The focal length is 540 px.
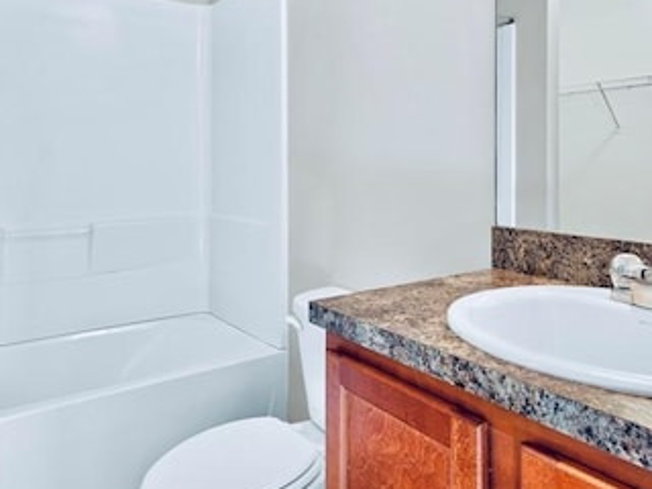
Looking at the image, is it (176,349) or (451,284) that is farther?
(176,349)

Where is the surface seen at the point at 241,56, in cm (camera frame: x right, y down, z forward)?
(-40, -89, 242)

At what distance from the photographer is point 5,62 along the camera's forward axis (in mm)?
2193

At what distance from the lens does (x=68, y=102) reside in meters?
2.36

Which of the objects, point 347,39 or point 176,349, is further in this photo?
point 176,349

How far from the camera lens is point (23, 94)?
2.25 meters

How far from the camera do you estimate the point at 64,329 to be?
2.47 metres

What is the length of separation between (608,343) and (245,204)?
177 cm

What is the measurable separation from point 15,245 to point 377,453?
2052mm

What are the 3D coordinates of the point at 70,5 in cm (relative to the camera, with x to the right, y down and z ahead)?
(-118, -111, 230)

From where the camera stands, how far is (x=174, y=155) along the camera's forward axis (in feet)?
8.86

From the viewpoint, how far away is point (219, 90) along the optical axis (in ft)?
8.67

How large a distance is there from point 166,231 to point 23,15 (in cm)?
119

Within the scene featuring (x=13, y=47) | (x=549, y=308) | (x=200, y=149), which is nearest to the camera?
(x=549, y=308)

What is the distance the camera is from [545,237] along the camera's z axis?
1259 millimetres

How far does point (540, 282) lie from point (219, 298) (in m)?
1.86

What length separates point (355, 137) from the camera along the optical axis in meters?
1.78

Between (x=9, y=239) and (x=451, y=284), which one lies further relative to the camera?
(x=9, y=239)

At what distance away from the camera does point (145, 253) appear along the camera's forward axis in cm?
267

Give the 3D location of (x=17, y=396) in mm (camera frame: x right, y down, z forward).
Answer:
(-1283, 610, 2293)

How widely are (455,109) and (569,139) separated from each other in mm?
307

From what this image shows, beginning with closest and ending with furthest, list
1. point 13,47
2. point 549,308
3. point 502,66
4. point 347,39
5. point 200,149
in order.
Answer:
point 549,308
point 502,66
point 347,39
point 13,47
point 200,149

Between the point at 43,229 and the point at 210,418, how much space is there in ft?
3.76
